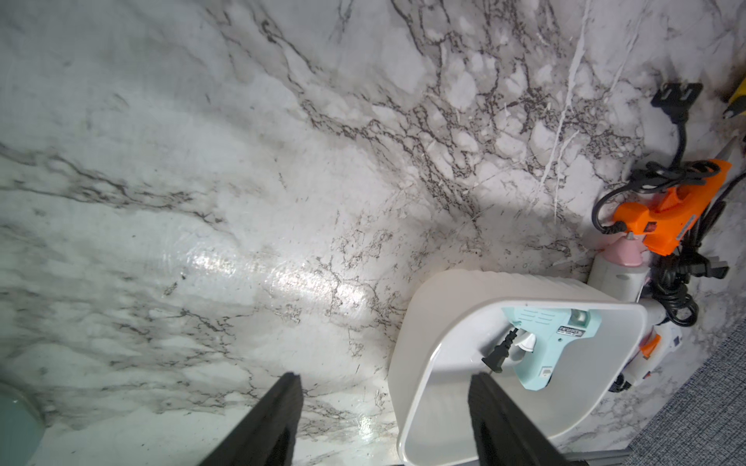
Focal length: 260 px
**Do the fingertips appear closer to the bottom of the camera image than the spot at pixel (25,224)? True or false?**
true

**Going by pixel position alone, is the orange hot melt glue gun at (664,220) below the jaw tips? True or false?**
false

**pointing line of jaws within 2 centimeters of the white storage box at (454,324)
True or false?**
false

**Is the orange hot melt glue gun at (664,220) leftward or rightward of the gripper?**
right

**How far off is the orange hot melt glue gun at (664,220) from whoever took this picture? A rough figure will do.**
around 27 centimeters

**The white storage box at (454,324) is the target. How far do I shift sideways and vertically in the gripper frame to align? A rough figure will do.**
right: 5 centimeters and down: 3 centimeters

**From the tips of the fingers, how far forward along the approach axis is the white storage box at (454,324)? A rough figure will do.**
around 6 centimeters

